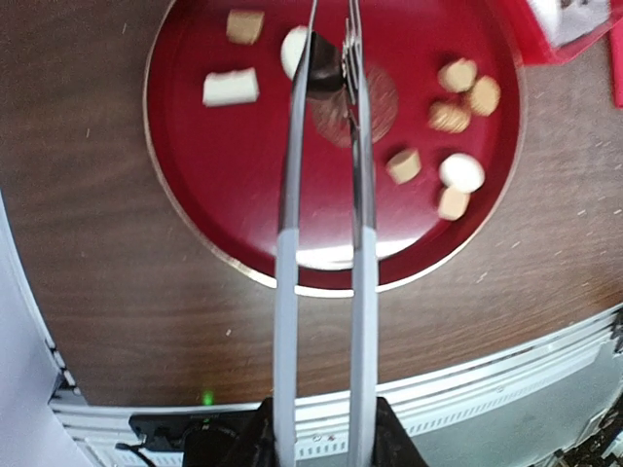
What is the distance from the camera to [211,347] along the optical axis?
29.3 centimetres

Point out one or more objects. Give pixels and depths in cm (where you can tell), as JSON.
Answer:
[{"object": "round red plate", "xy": [243, 175], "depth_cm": 23.9}, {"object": "dark brown chocolate", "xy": [326, 70]}]

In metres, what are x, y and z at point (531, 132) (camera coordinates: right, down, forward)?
(0.213, -0.111, 0.271)

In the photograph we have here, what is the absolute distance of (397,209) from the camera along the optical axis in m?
0.27

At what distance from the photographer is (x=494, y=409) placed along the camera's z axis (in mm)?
425

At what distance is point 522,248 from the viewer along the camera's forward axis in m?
0.32

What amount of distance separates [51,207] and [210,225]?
153 mm

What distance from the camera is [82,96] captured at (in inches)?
7.61

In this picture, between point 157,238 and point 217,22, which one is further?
point 157,238

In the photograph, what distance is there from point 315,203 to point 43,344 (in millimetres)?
333

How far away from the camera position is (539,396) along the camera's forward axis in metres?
0.45

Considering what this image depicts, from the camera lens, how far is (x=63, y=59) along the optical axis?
17.8 centimetres

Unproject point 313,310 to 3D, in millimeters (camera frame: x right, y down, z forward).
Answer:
(-6, 62, 297)

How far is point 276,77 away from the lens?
0.710ft

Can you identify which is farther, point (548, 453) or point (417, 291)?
point (548, 453)

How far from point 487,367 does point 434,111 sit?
1.100 feet

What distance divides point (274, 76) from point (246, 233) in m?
0.12

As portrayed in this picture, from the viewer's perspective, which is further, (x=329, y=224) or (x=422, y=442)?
(x=422, y=442)
